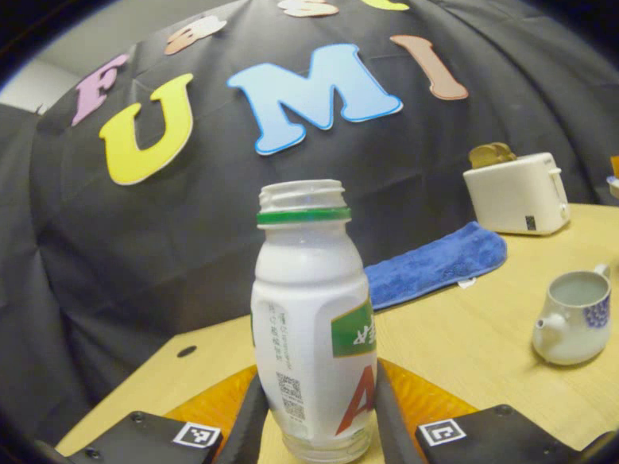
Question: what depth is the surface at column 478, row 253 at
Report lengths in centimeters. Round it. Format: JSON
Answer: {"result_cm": 38}

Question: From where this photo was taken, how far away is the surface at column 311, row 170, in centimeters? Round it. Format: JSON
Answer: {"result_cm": 55}

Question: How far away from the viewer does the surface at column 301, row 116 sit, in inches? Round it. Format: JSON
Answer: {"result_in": 21}

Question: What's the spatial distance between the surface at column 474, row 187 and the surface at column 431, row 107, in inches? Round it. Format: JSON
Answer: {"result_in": 10}

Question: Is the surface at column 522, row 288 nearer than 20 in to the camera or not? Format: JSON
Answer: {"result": true}

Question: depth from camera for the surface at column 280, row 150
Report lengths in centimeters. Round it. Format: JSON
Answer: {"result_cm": 55}

